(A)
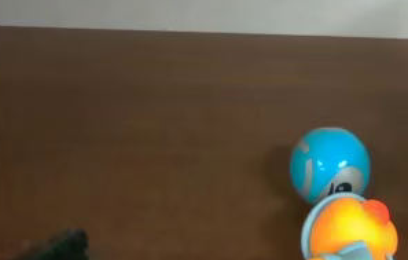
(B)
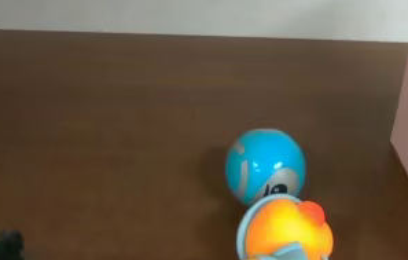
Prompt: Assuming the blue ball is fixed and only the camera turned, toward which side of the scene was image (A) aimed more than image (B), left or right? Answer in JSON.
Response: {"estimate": "left"}

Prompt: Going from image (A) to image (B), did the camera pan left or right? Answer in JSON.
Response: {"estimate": "right"}

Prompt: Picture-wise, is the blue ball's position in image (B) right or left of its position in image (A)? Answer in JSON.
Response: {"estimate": "left"}

